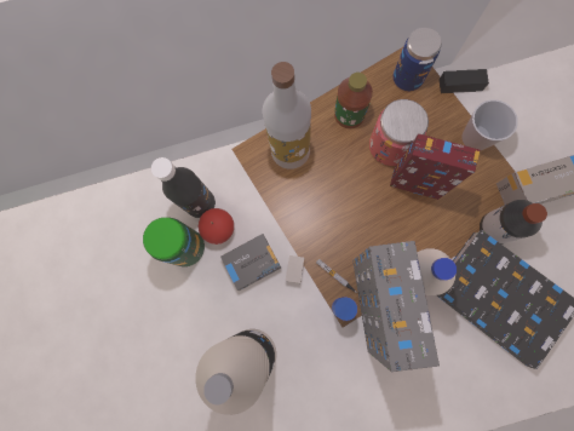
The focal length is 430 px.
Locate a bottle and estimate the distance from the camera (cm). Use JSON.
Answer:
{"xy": [352, 101], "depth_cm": 74.7}

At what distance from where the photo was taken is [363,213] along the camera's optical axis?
2.677ft

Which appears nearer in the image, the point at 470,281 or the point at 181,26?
the point at 470,281

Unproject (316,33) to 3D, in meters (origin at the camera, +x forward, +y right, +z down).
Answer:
(1.155, 0.080, -0.495)

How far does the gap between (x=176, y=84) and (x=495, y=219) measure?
35.16 inches

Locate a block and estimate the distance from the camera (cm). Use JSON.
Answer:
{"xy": [464, 81], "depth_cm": 82.2}

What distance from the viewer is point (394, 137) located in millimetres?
713

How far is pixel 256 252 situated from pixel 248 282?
2.18 inches

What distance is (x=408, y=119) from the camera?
0.72m

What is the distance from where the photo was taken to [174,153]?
1570 mm

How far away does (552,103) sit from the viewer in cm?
84.2

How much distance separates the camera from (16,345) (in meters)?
0.80

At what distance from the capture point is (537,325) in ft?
2.41

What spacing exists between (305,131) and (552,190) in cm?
42.9

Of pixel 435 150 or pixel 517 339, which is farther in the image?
pixel 517 339

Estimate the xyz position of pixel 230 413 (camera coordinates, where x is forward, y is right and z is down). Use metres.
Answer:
(0.535, -0.069, 0.242)

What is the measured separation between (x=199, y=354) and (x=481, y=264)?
0.52 metres

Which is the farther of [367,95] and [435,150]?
[367,95]

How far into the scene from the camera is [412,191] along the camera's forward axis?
2.676 ft

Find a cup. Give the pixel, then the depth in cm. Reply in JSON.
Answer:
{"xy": [489, 124], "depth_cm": 81.6}

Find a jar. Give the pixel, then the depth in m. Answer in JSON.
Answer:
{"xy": [173, 242], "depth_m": 0.679}
